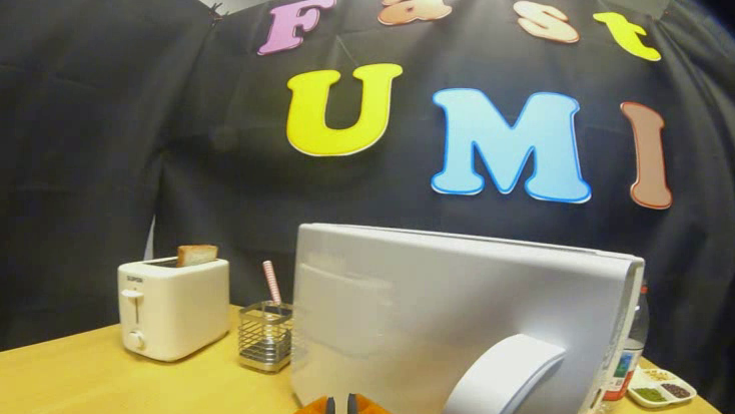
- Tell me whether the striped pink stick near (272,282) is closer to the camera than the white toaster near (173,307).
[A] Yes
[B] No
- B
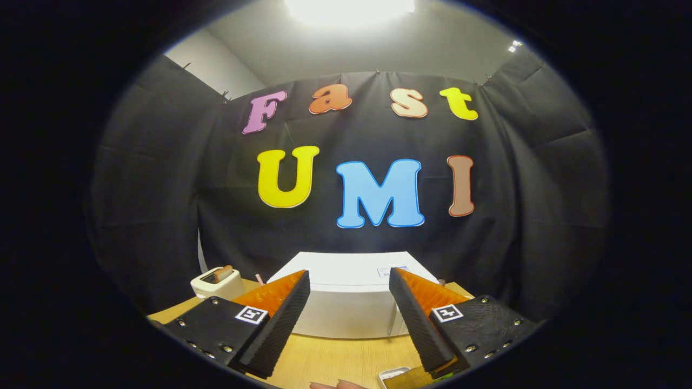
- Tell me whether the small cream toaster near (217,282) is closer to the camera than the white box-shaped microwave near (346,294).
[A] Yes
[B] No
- B
